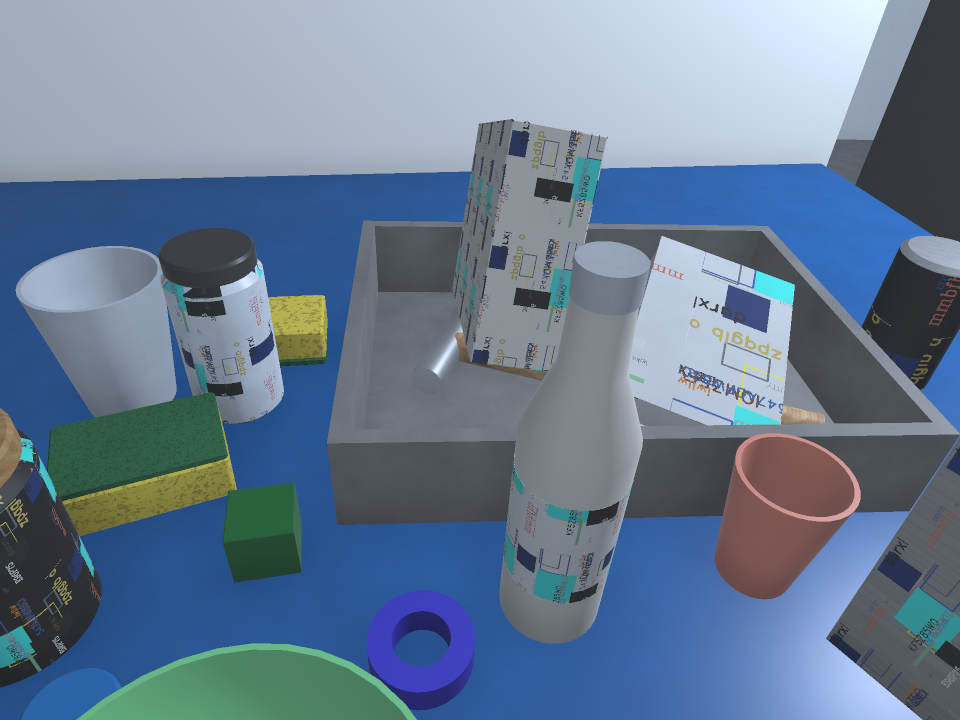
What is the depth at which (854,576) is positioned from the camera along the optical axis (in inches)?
16.70

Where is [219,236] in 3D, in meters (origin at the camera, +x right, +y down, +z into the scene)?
(-0.181, -0.086, 0.461)

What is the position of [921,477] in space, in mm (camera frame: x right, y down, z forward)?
(299, 79, 448)

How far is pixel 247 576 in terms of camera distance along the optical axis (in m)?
0.40

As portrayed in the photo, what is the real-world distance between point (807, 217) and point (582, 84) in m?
0.34

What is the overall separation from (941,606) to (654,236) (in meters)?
0.41

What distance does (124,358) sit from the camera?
46.6 centimetres

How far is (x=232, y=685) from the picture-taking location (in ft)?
1.00

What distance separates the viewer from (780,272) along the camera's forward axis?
0.62 metres

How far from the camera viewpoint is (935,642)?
1.088 ft

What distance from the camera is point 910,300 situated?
531 millimetres

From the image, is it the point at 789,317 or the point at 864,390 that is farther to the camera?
the point at 789,317

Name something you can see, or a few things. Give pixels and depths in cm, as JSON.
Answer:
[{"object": "sponge", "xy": [140, 462], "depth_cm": 42.0}, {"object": "cup", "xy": [774, 533], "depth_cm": 36.4}]

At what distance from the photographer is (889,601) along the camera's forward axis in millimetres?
345

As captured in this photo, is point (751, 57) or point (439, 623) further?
point (751, 57)

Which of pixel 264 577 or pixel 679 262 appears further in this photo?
pixel 679 262

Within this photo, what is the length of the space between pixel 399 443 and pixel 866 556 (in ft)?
1.04

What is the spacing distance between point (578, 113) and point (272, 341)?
0.61 meters
